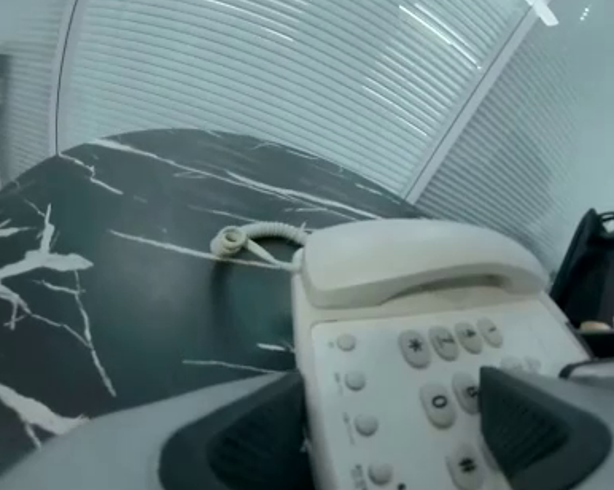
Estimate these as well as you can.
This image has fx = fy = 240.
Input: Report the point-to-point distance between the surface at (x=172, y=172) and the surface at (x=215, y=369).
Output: 27.9 centimeters.
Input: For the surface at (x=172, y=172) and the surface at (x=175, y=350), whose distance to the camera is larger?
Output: The surface at (x=172, y=172).
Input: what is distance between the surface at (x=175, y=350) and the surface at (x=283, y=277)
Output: 12.1 centimeters.
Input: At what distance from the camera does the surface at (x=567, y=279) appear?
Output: 39.2 centimeters.
